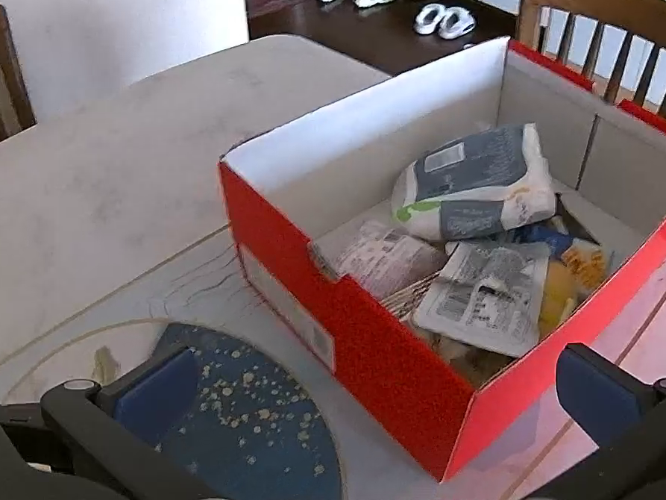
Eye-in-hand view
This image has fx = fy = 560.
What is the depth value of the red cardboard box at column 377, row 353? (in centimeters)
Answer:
Estimated at 27.1 cm.
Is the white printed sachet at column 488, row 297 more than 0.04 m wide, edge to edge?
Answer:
Yes
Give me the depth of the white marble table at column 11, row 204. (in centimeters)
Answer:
The depth is 45.0 cm.
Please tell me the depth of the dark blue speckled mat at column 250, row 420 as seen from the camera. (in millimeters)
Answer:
317 mm.
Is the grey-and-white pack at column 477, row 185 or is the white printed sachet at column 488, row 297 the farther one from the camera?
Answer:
Looks like the grey-and-white pack.
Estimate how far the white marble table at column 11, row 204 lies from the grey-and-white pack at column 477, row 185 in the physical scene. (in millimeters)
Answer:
I get 422 mm.
